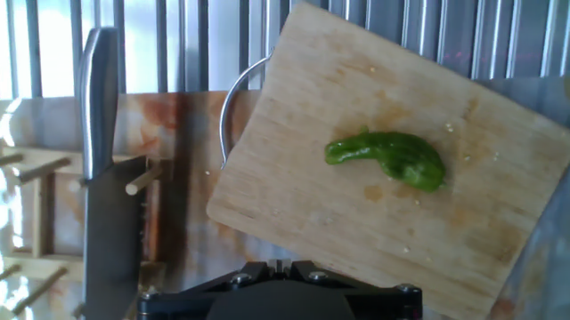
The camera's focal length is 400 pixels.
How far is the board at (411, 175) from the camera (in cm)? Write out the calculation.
Physical span ≈ 32.8 cm
Edge pixels: (255, 109), (533, 227)
Span in the image = √((533 − 255)² + (227 − 109)²) = 302 px
Depth = focal length × physical span / span in the image = 400 × 32.8 / 302 = 43.4 cm
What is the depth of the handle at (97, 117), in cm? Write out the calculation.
Physical span ≈ 11.2 cm
Edge pixels: (96, 28), (98, 174)
Span in the image = √((98 − 96)² + (174 − 28)²) = 146 px
Depth = focal length × physical span / span in the image = 400 × 11.2 / 146 = 30.7 cm
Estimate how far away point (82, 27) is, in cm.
38.9
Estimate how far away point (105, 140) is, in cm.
31.9
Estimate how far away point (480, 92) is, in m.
0.41
